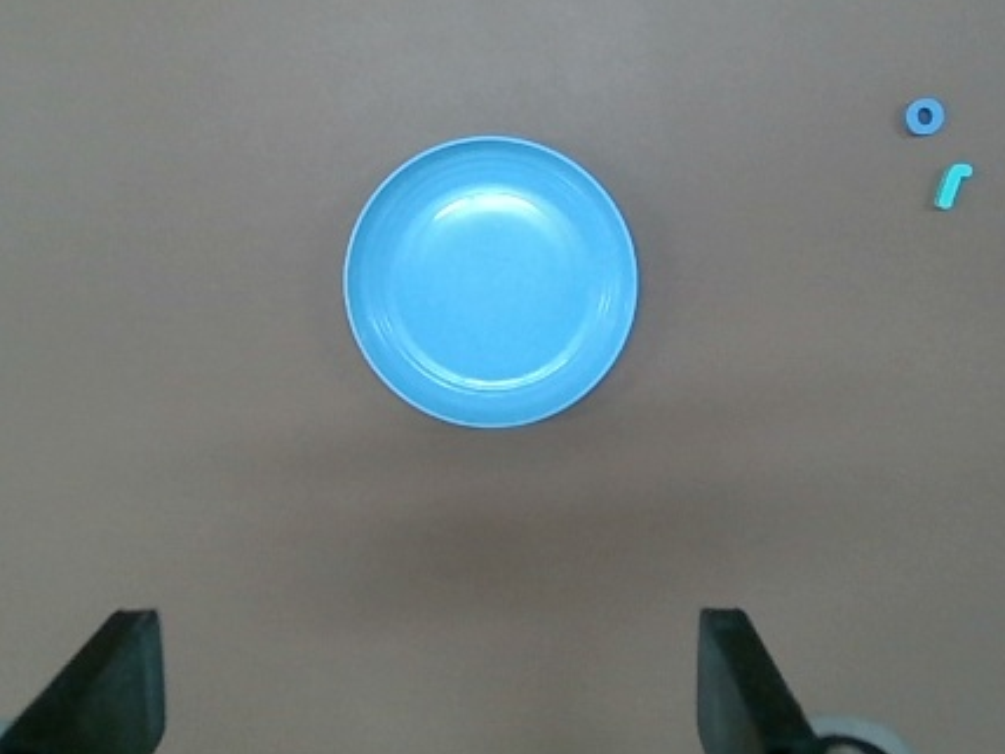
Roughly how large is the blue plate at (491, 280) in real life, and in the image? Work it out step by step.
True size ≈ 19.7 cm
Edges: (346, 281), (637, 281)
Size in the image = 637 - 346 = 291 px
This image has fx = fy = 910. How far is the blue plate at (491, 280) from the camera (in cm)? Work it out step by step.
Distance from the camera = focal length × true size / size in the image = 910 × 19.7 / 291 = 61.6 cm
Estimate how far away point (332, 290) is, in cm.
64.0
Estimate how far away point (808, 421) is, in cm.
63.7
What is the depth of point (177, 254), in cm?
64.1
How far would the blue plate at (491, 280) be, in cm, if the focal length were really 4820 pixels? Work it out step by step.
Distance from the camera = focal length × true size / size in the image = 4820 × 19.7 / 291 = 326.3 cm
